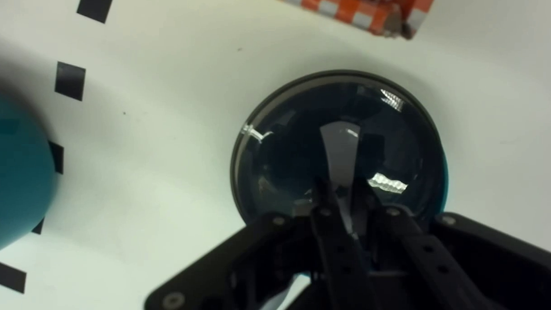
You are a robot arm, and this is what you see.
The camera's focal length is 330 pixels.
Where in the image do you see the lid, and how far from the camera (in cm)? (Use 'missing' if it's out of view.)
(284, 150), 18 centimeters
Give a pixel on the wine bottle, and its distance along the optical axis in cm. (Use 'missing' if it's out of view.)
missing
